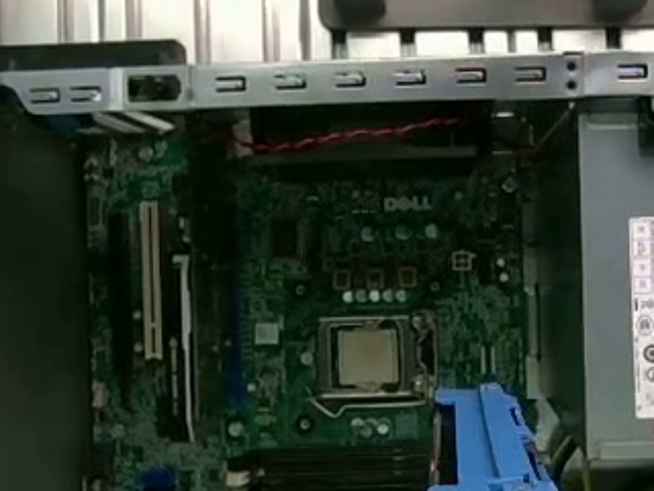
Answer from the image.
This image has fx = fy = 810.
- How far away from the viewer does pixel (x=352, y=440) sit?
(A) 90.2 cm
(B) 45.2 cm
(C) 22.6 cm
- (B) 45.2 cm
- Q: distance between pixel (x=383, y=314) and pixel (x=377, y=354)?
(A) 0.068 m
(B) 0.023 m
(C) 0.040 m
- (B) 0.023 m
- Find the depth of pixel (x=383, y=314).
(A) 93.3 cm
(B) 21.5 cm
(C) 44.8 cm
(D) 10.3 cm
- (C) 44.8 cm
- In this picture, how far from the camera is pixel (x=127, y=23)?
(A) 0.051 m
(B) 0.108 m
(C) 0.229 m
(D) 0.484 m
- (D) 0.484 m
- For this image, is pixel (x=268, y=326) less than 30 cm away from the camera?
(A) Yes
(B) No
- (B) No
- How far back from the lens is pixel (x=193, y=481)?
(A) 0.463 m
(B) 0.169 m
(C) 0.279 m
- (A) 0.463 m
